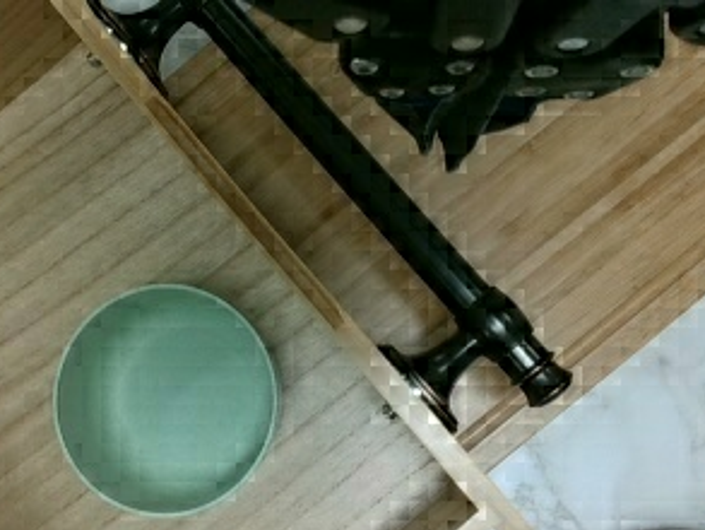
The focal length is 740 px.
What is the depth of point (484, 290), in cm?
34.8
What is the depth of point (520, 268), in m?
0.414
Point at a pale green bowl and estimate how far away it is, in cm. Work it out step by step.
Position in the image: (167, 401)
Opposite edges: (67, 450), (265, 351)
Size in pixels = √((265 - 67)² + (450 - 351)²) = 221 px
Physical size ≈ 11.2 cm
Depth = focal length · physical size / size in pixels = 740 · 11.2 / 221 = 37.5 cm
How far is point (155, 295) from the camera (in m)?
0.372
